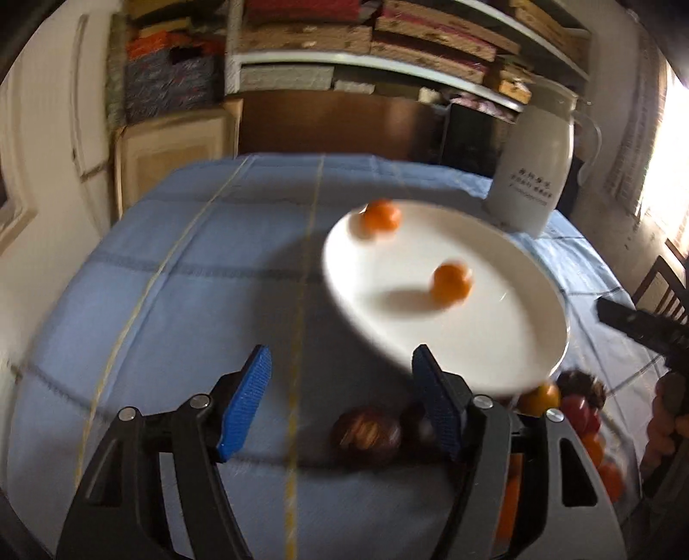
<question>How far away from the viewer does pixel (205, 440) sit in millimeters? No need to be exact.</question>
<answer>56</answer>
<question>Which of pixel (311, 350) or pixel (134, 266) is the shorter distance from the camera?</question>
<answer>pixel (311, 350)</answer>
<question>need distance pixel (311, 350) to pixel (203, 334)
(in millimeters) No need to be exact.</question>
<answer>88</answer>
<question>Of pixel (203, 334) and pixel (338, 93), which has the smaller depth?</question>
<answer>pixel (203, 334)</answer>
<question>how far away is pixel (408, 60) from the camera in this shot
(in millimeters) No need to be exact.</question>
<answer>774</answer>
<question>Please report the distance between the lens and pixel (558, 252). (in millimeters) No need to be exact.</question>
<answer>368</answer>
